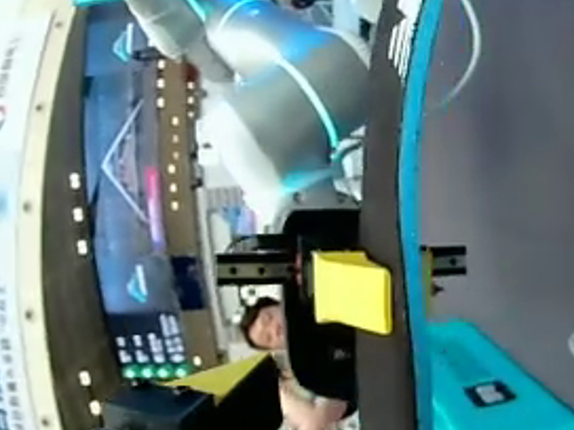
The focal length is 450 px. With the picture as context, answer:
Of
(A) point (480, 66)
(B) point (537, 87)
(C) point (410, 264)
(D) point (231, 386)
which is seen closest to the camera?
(D) point (231, 386)

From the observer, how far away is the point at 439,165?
2.674 ft

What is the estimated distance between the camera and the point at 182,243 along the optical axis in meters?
7.555

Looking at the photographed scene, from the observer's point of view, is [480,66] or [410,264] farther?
[480,66]

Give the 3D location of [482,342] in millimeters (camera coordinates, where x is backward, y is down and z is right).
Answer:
(-628, 205, 293)

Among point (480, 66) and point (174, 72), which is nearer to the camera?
point (480, 66)

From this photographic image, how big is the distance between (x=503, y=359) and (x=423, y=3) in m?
0.581

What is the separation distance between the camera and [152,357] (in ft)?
25.735

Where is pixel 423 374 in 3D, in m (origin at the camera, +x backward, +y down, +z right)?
(-0.113, 0.044, 0.035)

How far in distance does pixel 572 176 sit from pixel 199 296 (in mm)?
7731

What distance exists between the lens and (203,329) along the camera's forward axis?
25.837ft

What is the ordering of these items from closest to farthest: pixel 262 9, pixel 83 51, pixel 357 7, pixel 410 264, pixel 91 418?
1. pixel 410 264
2. pixel 262 9
3. pixel 357 7
4. pixel 91 418
5. pixel 83 51

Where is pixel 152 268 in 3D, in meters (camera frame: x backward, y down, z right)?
(-7.514, 0.913, -2.376)

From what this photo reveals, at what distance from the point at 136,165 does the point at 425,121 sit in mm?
6887

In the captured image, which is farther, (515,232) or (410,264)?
(515,232)

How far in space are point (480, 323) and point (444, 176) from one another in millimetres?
289

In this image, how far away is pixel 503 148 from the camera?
1.782ft

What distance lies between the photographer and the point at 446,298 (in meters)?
0.835

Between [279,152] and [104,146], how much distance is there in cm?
736.6

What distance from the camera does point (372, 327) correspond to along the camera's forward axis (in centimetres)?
14.4

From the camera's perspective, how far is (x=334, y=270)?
0.525 ft

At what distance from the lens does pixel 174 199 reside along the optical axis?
7.356 m

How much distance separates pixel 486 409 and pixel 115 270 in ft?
25.391
